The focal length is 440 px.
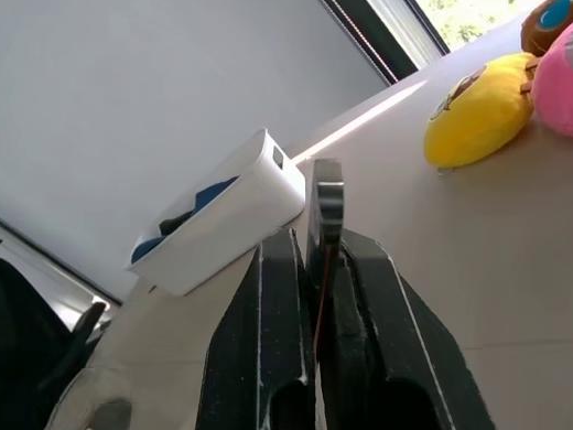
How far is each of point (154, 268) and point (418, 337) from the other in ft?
1.70

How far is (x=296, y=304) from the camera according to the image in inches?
2.60

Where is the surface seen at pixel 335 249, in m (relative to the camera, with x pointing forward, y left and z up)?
(0.066, -0.007, -0.005)

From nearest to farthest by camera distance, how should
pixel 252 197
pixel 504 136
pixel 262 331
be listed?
1. pixel 262 331
2. pixel 504 136
3. pixel 252 197

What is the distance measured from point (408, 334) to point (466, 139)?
0.29m

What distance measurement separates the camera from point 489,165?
1.072 ft

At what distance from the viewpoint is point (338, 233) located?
0.215 feet

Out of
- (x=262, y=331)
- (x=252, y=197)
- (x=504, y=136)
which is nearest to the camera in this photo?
(x=262, y=331)

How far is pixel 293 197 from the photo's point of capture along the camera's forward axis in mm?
483

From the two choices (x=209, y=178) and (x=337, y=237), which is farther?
(x=209, y=178)

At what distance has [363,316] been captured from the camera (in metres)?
0.07

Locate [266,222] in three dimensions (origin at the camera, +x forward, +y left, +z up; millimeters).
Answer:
(496, 24, -8)

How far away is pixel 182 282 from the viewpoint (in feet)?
1.83

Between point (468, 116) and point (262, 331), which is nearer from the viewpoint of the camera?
point (262, 331)

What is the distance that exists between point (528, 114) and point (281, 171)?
0.25 m

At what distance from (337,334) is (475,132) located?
0.29 m

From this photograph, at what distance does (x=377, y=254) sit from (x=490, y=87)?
280mm

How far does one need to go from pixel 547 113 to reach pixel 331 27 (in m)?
0.59

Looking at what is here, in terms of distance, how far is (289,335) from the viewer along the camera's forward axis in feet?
0.20

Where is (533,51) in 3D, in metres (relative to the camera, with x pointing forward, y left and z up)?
(0.329, -0.185, 0.123)

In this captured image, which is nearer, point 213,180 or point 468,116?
point 468,116

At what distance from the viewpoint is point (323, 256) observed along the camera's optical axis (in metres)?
0.07

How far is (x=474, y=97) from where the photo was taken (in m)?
0.31
